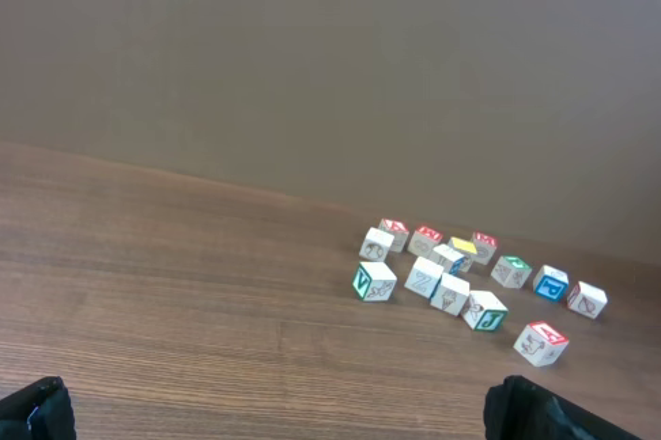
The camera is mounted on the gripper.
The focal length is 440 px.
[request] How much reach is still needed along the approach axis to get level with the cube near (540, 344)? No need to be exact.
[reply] 27 cm.
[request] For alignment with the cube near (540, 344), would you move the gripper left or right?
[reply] Right.
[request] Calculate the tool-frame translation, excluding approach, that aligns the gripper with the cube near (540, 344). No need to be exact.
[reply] Right: 24 cm, down: 20 cm.
